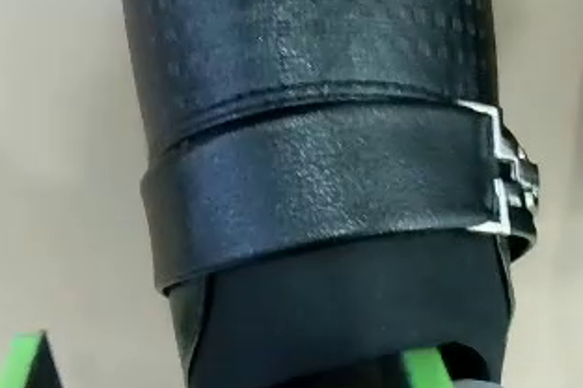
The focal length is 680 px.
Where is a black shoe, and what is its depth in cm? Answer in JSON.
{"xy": [338, 189], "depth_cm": 10.8}
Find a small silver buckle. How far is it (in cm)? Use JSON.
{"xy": [515, 185], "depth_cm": 11.9}
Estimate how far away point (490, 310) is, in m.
0.113
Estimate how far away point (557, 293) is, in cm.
22.7
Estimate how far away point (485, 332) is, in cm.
11.1
